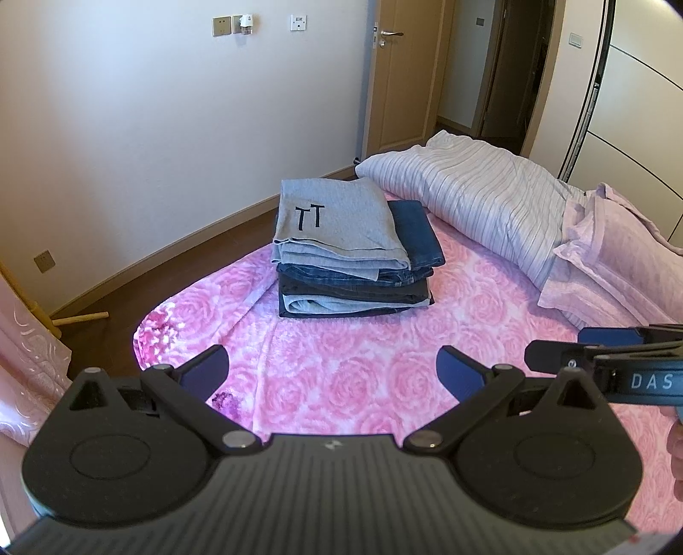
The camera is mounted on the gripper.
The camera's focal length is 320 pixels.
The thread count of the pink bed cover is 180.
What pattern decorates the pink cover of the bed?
The cover is decorated with a pattern of roses.
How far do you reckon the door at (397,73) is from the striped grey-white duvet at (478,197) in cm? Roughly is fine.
156 cm
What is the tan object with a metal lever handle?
It is an open door.
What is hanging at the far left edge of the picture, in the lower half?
A pink curtain
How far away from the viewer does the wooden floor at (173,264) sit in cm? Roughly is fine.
150 cm
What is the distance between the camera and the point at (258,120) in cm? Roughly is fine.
146 cm
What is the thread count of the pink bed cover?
180
